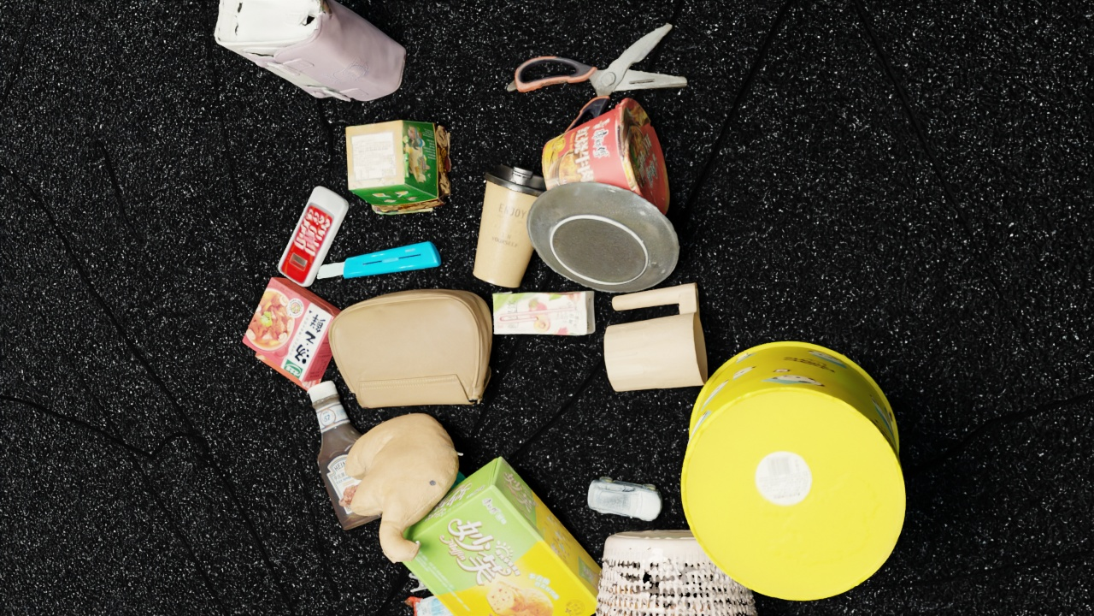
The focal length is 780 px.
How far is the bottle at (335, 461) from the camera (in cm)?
105.6
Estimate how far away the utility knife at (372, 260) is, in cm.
105.0
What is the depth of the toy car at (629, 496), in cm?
94.6
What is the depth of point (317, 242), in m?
1.067
